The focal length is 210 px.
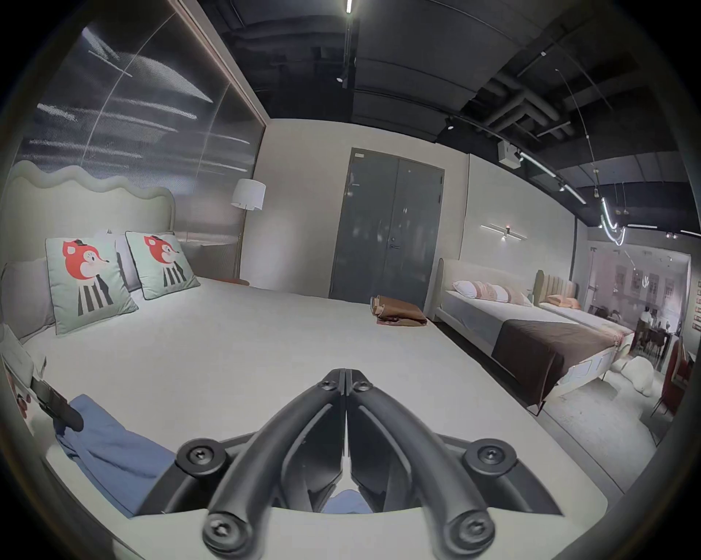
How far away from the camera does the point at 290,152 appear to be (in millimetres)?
2594

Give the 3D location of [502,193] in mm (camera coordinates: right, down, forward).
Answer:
(2654, -1532, 2798)

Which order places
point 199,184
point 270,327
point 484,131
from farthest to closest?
point 484,131 > point 199,184 > point 270,327

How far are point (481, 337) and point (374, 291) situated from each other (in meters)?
1.63

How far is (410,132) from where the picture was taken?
8.257 ft

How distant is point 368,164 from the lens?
2684 mm

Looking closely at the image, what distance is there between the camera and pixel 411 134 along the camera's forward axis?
100.94 inches

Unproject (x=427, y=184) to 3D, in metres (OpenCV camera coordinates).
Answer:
(1.147, -1.444, 2.761)

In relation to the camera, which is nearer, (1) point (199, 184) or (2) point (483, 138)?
(1) point (199, 184)

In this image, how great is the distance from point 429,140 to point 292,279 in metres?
3.00

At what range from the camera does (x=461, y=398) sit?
0.46m

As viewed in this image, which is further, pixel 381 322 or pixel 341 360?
pixel 381 322

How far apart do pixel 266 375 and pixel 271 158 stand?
3.11 m

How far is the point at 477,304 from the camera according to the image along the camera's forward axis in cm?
203.8

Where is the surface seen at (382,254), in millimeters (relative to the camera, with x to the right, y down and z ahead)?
(458, -377, 2915)

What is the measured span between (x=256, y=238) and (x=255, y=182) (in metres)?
1.02

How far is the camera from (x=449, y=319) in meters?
2.46

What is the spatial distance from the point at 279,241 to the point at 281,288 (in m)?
0.67

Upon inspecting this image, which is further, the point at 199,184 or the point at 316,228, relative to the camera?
the point at 316,228

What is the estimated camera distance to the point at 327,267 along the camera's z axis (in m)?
2.90

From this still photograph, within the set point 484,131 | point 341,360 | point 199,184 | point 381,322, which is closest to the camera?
point 341,360

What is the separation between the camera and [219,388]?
0.37 metres

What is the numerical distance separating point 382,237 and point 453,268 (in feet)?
3.70
